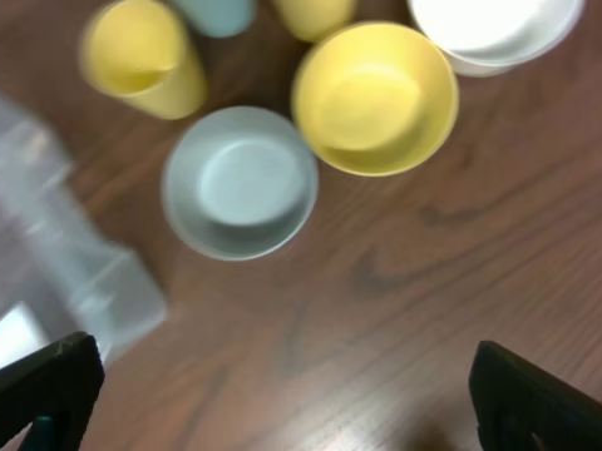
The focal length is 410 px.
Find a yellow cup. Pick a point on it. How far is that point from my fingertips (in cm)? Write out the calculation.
Where the fingertips would meet: pixel (278, 373), depth ≈ 9.5 cm
Yellow cup: pixel (376, 92), depth ≈ 34.7 cm
Ahead = object depth - fingertip depth = 34.7 - 9.5 = 25.2 cm
Right of the fingertips ≈ 8.3 cm
Down from the fingertips ≈ -14.8 cm
Distance = √(ahead² + right² + down²) = √(25.2² + 8.3² + (-14.8)²) = 30.4 cm
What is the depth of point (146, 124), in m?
0.38
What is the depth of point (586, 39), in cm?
32.6
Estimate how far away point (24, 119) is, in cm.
40.0
